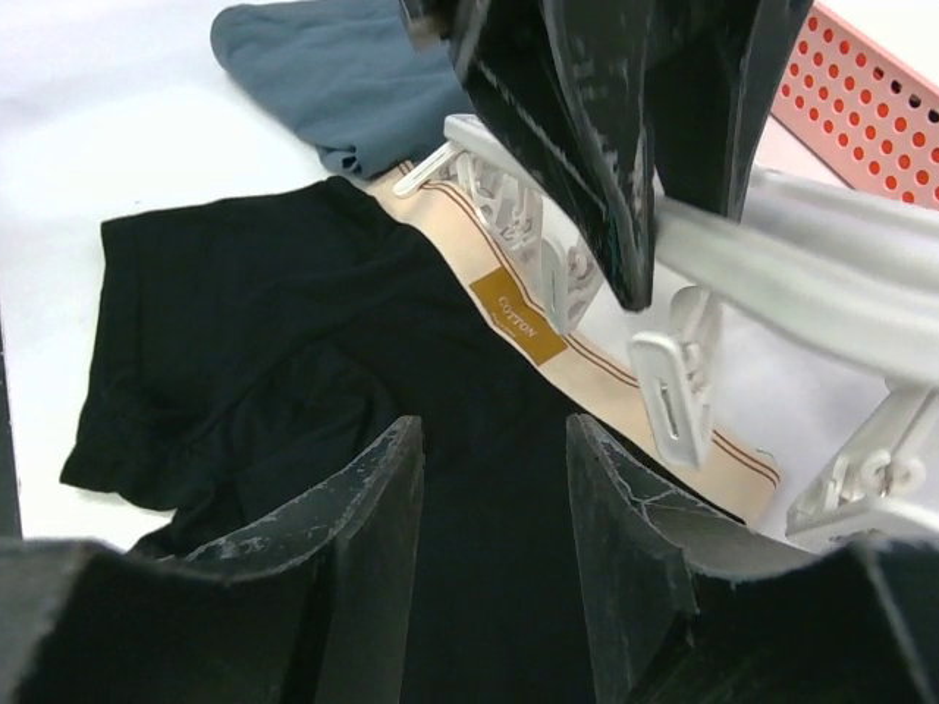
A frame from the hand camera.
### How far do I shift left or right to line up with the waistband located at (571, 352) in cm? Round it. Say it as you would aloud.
Right four centimetres.

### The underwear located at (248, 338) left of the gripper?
Yep.

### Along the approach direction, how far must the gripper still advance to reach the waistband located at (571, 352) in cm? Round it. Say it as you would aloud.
Twelve centimetres.

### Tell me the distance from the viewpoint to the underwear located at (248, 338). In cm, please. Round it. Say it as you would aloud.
Thirty-one centimetres.

